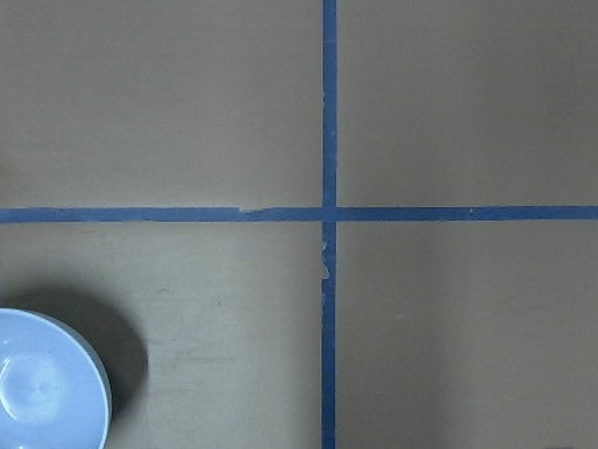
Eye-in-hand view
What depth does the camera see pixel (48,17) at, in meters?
0.433m

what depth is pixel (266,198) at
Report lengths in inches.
17.2in

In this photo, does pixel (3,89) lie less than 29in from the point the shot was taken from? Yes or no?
yes

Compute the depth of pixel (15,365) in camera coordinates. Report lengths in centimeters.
43.6cm

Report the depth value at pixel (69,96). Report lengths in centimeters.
43.5cm

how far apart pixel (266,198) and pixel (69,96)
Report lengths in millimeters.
154mm

